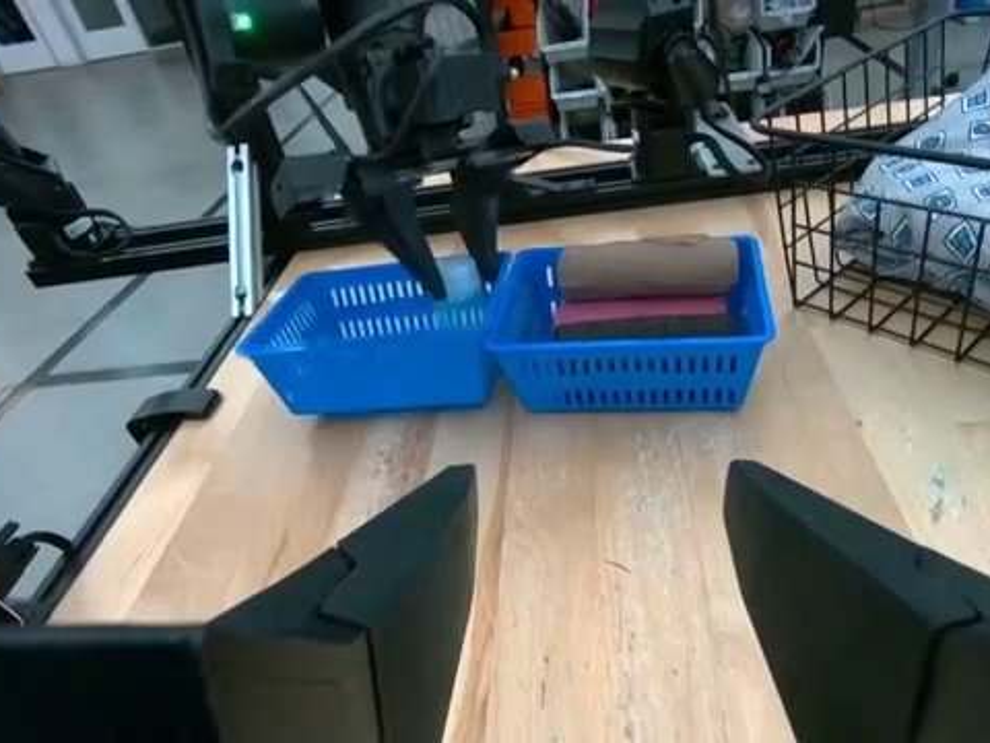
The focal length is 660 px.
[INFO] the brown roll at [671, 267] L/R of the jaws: right
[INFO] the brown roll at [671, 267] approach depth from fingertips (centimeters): 29
